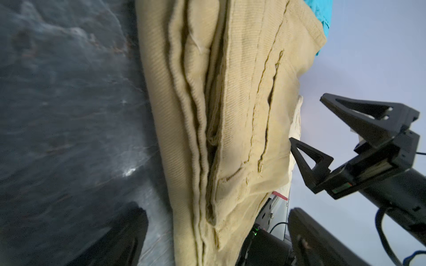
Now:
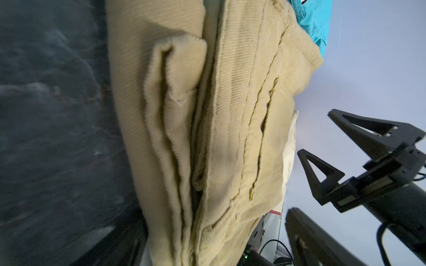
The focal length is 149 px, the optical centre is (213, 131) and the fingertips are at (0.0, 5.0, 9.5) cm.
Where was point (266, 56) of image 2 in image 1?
[272, 23]
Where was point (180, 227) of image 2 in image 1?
[198, 171]
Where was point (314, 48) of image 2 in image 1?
[317, 24]
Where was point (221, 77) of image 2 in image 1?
[233, 33]
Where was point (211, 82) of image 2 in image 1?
[223, 41]
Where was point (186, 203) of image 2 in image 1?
[203, 149]
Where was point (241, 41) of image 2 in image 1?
[250, 1]
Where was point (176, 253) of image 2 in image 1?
[194, 198]
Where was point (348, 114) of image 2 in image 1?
[341, 98]
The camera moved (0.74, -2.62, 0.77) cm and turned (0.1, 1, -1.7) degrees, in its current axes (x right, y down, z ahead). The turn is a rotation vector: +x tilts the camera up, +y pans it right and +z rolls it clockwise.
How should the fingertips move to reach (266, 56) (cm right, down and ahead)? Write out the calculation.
Match in image 1: (272, 23)
Lens distortion: small
Corrected for the turn = (272, 23) rotated by (-0.1, -1, 1.7) degrees = (272, 26)
Parallax in y = 26 - 56 = -30 px
Pixels from centre = 26 - 131 = -105 px
Depth = (focal length · move down - pixels from centre · move ahead) / parallax = (149 · (-2.62) - (-105) · 0.77) / (-30) = (-390.38 - (-80.85)) / (-30) = -309.53 / (-30) = 10.3 cm
Right of the camera ≈ 3.7 cm
Down from the camera ≈ -4.8 cm
Offset = (right, down, depth) - fingertips = (3.7, -4.8, 10.3) - (0.0, 5.0, 9.5) = (3.7, -9.8, 0.8) cm
Between the fingers? no
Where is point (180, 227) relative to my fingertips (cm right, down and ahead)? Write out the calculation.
Match in image 1: (198, 171)
Lens distortion: small
Corrected for the turn = (198, 171) rotated by (-0.1, -1, 1.7) degrees = (194, 171)
Parallax in y = 171 - 227 = -56 px
Pixels from centre = 171 - 131 = 40 px
Depth = (focal length · move down - pixels from centre · move ahead) / parallax = (149 · (-2.62) - 40 · 0.77) / (-56) = (-390.38 - 30.8) / (-56) = -421.18 / (-56) = 7.5 cm
Right of the camera ≈ -1.7 cm
Down from the camera ≈ 4.6 cm
Offset = (right, down, depth) - fingertips = (-1.7, 4.6, 7.5) - (0.0, 5.0, 9.5) = (-1.7, -0.4, -2.0) cm
Between the fingers? maybe
